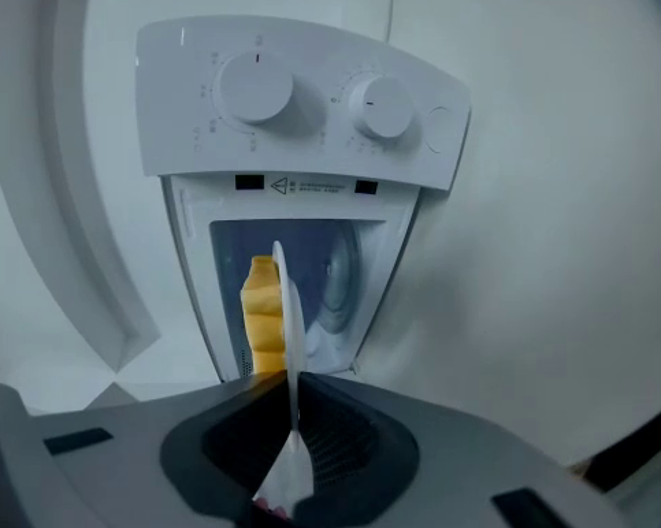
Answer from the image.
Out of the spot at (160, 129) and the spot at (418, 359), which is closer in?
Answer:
spot at (160, 129)
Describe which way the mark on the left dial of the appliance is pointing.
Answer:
The mark on the left dial is pointing straight up.
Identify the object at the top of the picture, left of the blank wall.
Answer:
It is a white appliance control panel with two round dials.
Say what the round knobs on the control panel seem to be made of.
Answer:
The round knobs seem to be made of white plastic.
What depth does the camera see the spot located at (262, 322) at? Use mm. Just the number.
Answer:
102
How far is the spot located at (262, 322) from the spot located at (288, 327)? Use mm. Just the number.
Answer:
14
